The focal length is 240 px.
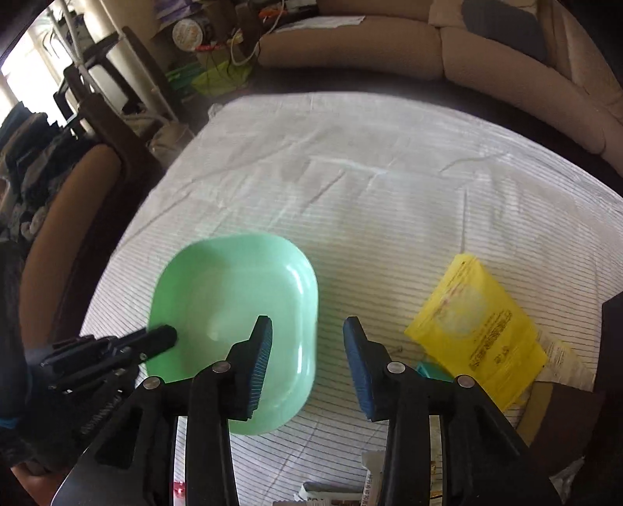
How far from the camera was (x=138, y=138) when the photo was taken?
21.21 inches

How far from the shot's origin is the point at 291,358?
0.457ft

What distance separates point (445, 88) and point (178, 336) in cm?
77.5

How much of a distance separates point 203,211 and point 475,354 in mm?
237

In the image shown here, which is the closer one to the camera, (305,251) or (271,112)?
(305,251)

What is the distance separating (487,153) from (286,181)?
0.645ft

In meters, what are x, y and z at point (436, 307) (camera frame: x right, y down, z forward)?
(0.068, 0.026, 0.110)

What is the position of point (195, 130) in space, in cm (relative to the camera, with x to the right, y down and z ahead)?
(-51.9, -60.0, 92.8)

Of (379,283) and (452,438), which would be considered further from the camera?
(379,283)

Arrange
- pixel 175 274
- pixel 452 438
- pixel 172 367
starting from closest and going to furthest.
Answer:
pixel 452 438 → pixel 172 367 → pixel 175 274

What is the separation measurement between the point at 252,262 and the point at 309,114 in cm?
17.9

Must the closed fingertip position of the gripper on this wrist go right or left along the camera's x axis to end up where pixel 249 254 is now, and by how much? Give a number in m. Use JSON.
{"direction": "left", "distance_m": 0.042}

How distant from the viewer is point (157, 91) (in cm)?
68.5

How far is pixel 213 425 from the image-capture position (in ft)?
0.16

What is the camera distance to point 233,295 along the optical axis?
16.5cm

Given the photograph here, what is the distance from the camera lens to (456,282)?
0.359 feet

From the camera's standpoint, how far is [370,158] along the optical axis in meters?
0.19

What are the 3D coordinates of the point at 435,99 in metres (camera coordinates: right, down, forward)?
(0.367, -0.453, 0.498)

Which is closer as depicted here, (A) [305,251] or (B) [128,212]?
(A) [305,251]

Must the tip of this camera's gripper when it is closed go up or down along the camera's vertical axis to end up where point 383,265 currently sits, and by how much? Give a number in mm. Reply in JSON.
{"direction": "up", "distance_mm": 32}

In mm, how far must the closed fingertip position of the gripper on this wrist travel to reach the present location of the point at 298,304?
26

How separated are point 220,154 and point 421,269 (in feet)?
0.77

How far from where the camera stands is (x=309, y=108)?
0.774ft

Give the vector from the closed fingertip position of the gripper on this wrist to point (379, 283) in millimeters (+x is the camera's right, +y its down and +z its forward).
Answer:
(46, -21, 19)

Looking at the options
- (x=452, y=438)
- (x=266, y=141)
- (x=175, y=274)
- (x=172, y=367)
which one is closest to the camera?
(x=452, y=438)

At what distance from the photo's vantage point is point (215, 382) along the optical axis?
6.8 centimetres

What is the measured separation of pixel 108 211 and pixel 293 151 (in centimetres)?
64.0
